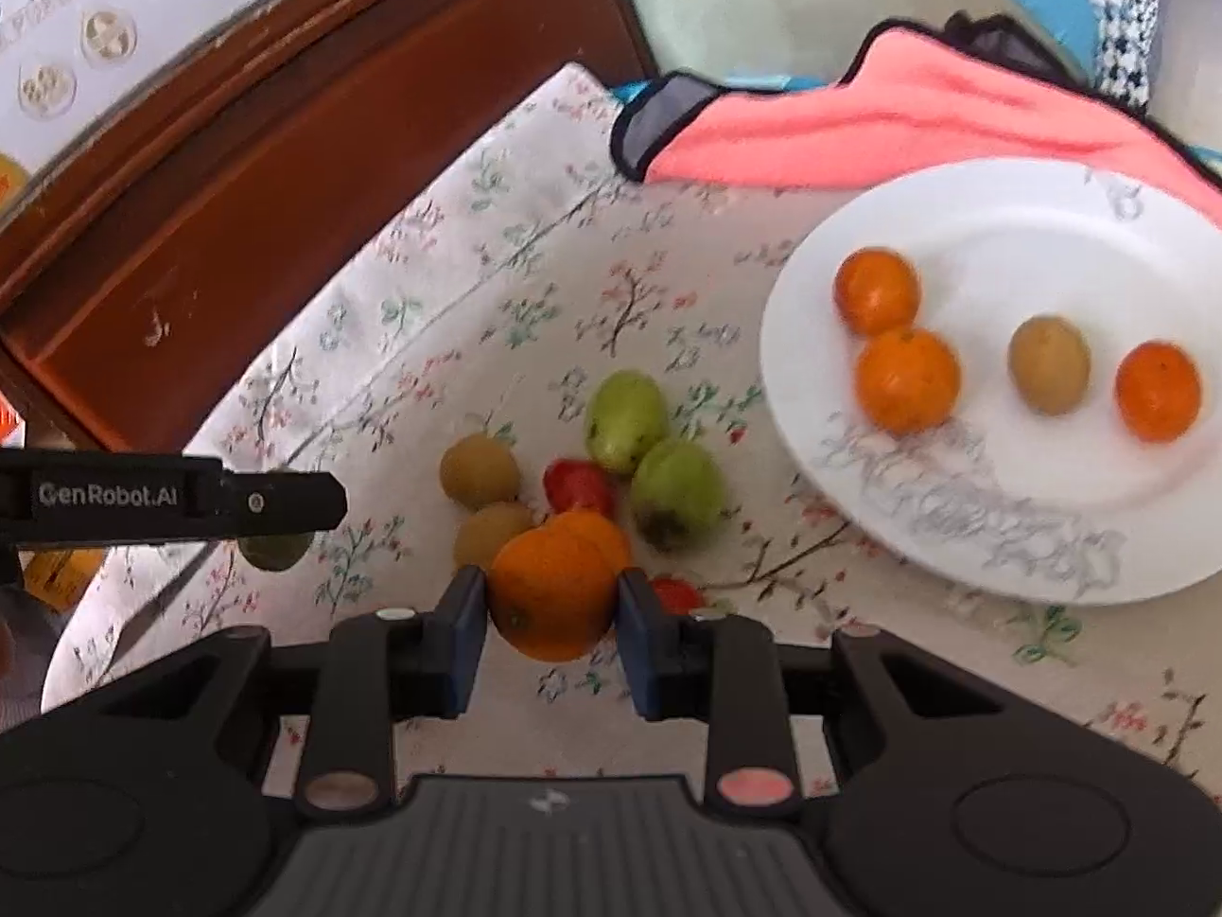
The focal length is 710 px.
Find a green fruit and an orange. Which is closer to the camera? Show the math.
Green fruit: at (627, 411), depth: about 23.2 cm
Orange: at (905, 368), depth: about 18.6 cm
Depths: 18.6 < 23.2
Closer: orange
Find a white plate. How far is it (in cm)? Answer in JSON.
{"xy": [1010, 501], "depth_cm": 16.7}
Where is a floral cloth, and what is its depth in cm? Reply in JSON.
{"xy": [532, 274], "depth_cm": 35.2}
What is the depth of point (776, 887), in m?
0.043
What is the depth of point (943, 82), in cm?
26.6
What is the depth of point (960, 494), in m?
0.174
